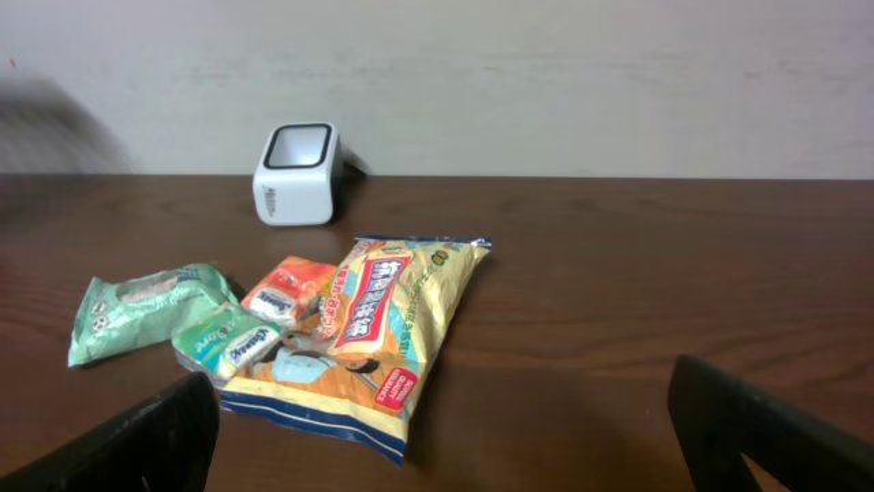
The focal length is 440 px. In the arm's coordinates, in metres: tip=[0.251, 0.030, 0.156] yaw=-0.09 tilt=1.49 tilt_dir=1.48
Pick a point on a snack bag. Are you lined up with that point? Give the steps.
Snack bag: at (131, 312)
Going straight down, the gripper lands: below the picture
Offset right in the picture ≈ -0.236 m
Offset up in the picture ≈ 0.201 m
Picture right, in the arm's axes = (cos(yaw), sin(yaw)) = (cos(-0.09), sin(-0.09)) = (0.996, -0.090)
Picture up, in the arm's axes = (-sin(yaw), cos(yaw)) = (0.090, 0.996)
Move = offset right × picture right + offset up × picture up = -0.236 × (0.996, -0.090) + 0.201 × (0.090, 0.996) = (-0.217, 0.221) m
Target = tip + move = (0.251, 0.030) + (-0.217, 0.221) = (0.034, 0.251) m
Distance to move = √((-0.217)² + 0.221²) = 0.310 m
Lined up (within 0.02 m)? 0.310 ≥ 0.02, so no
